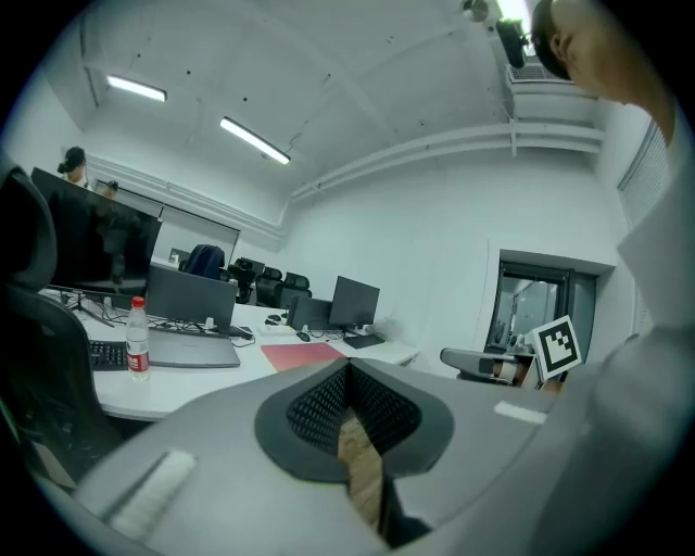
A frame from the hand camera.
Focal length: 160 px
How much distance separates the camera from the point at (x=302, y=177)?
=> 313.1 cm
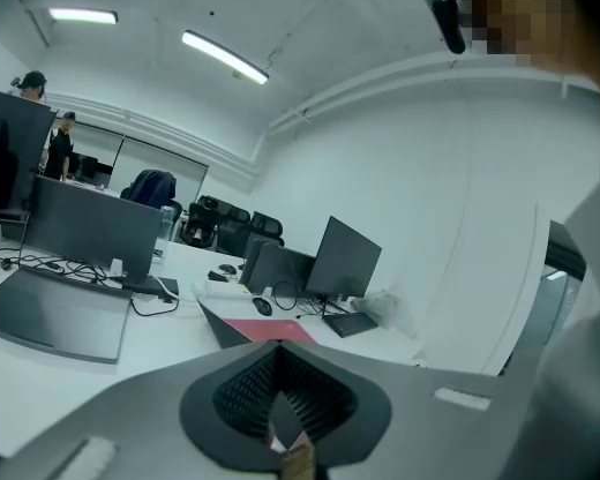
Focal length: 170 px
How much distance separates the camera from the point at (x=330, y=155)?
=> 211.7 cm
